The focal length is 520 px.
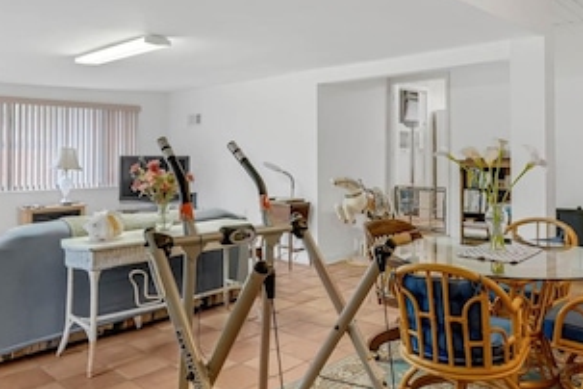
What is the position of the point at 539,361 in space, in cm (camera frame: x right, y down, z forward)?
(131, 87, 279)

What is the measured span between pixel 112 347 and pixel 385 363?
1.80 metres

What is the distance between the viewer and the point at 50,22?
364 cm

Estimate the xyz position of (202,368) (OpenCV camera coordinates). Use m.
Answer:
(-0.24, 0.47, 1.46)

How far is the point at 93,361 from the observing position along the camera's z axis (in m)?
3.27

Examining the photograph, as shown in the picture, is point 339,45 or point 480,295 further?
point 339,45

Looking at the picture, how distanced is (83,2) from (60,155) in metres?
3.65

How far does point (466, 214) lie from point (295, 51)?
3120 millimetres

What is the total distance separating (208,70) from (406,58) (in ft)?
7.13

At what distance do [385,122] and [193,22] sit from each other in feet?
11.5

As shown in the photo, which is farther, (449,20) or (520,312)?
(449,20)

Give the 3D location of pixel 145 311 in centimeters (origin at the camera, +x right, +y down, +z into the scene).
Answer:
(-97, 76, 353)

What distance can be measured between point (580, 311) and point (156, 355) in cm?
244

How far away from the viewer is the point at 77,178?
7237mm

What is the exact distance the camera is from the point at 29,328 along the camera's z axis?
10.9 feet

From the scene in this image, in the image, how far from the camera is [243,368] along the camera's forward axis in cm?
316

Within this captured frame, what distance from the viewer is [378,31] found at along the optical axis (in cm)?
399

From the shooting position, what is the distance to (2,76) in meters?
5.86

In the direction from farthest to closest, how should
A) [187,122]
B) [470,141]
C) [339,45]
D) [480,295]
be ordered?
1. [187,122]
2. [470,141]
3. [339,45]
4. [480,295]

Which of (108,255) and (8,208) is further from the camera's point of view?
(8,208)

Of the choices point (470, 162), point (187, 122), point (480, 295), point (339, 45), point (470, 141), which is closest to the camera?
point (480, 295)

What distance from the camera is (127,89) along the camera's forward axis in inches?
292

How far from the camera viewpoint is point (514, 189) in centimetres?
430
